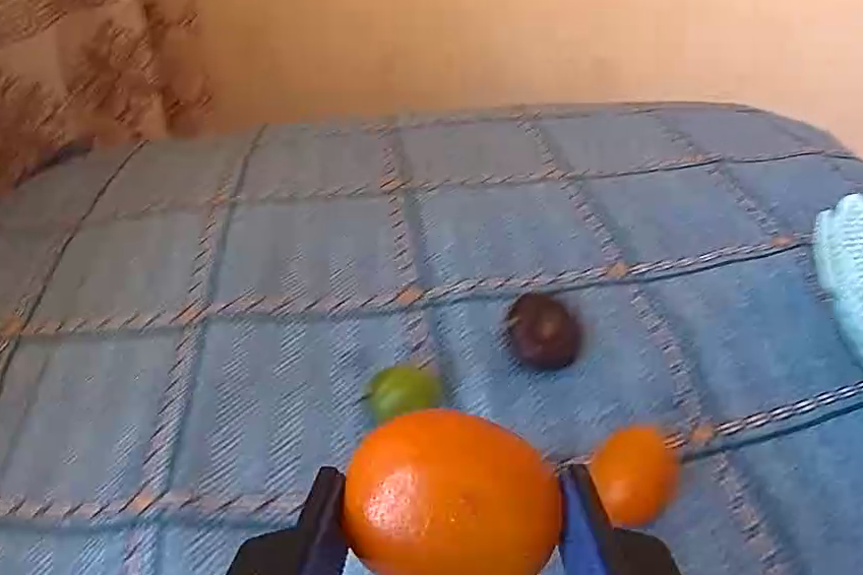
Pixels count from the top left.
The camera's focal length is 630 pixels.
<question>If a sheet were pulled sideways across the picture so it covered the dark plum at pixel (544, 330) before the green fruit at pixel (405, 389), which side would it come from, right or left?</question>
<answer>right</answer>
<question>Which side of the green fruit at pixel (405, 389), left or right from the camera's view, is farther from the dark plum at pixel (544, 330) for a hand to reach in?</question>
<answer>left</answer>
